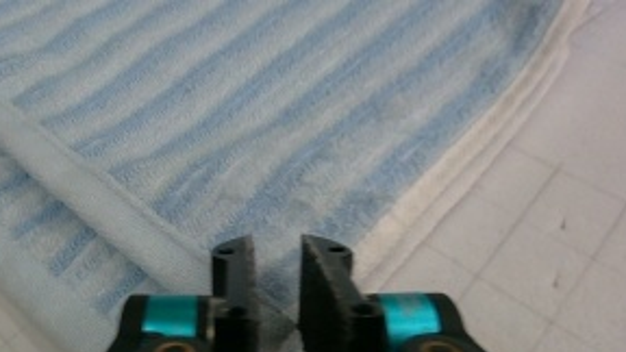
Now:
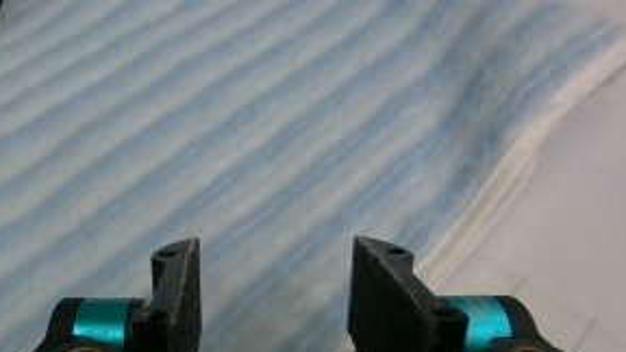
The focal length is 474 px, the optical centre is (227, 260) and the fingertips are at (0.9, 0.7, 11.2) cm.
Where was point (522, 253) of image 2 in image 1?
[556, 144]
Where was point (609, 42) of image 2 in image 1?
out of view
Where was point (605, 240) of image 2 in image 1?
out of view
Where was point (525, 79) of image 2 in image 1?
out of view
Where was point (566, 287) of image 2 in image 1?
[601, 172]
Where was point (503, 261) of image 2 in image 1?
[537, 152]
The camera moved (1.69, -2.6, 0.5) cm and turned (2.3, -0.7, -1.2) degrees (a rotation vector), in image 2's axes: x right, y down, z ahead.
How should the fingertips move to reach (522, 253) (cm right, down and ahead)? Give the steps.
Match in image 1: (556, 144)
Lens distortion: small
With the camera's turn undone = (556, 144) rotated by (-2.3, 0.7, 1.2) degrees = (564, 170)
Shift in y = 170 − 253 = -83 px
Pixels from centre = 170 − 260 = -90 px
Depth = (focal length × move down − pixels from centre × move ahead) ÷ shift = (474 × (-2.6) − (-90) × 0.5) ÷ (-83) = (-1232.4 − (-45)) ÷ (-83) = -1187.4 ÷ (-83) = 14.3 cm
Right of the camera = (x − centre x) × depth ÷ focal length = (522 − 227) × 14.3 ÷ 474 = 8.9 cm
Down from the camera = (y − centre y) × depth ÷ focal length = (253 − 260) × 14.3 ÷ 474 = -0.2 cm
Offset = (right, down, depth) − fingertips = (8.9, -0.2, 14.3) − (0.9, 0.7, 11.2) = (8.0, -0.9, 3.1) cm
Would closing now pinch that exact spot? no
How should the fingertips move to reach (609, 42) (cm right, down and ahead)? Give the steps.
Match in image 1: out of view, so can't triangulate
Depth by eye ≈ 17.5 cm
Right of the camera = (x − centre x) × depth ÷ focal length = (609 − 227) × 17.5 ÷ 474 = 14.1 cm
Down from the camera = (y − centre y) × depth ÷ focal length = (42 − 260) × 17.5 ÷ 474 = -8.0 cm
Offset = (right, down, depth) − fingertips = (14.1, -8.0, 17.5) − (0.9, 0.7, 11.2) = (13.2, -8.7, 6.3) cm
Would closing now pinch that exact spot? no
